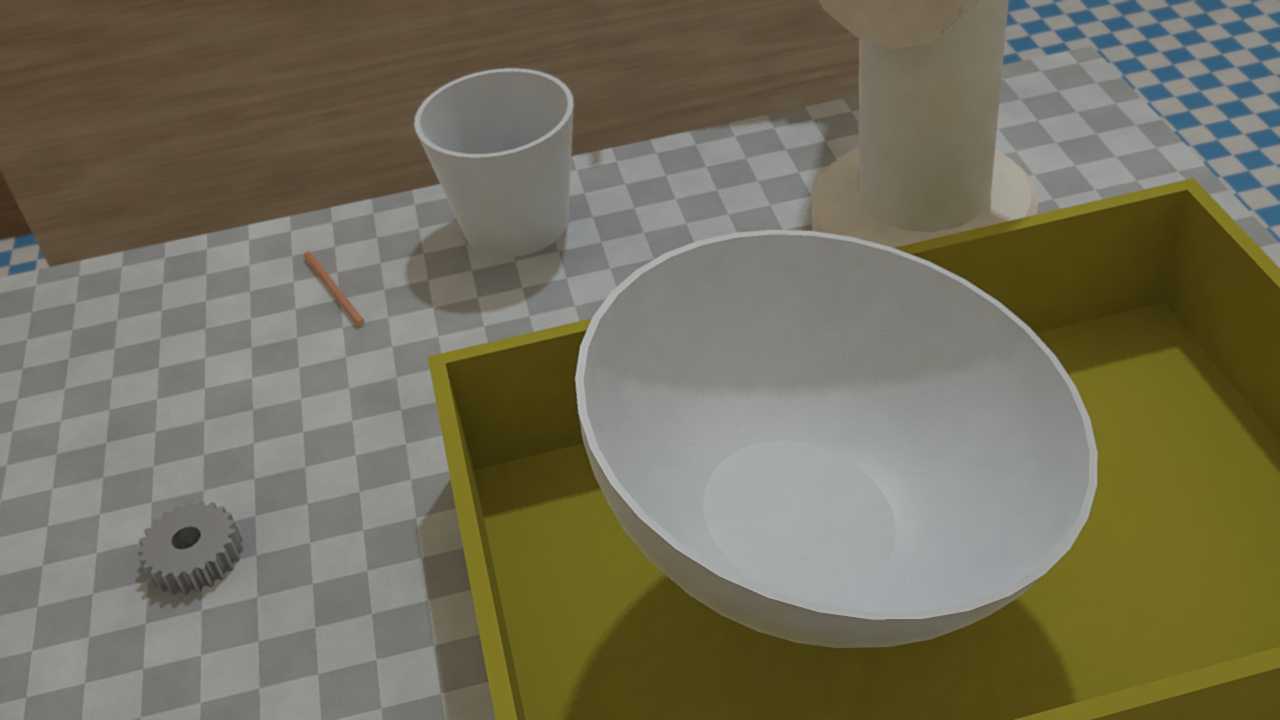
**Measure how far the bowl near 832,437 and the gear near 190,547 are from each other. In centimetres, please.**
30.2 cm

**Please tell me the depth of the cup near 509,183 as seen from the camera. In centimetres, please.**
75.8 cm

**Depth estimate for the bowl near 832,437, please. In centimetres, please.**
59.9 cm

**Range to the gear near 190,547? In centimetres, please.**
64.5 cm

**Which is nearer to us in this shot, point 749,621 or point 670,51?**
point 749,621

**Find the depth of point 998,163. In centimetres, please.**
76.5 cm

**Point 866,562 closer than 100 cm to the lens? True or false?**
true

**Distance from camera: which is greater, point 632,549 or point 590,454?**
point 632,549

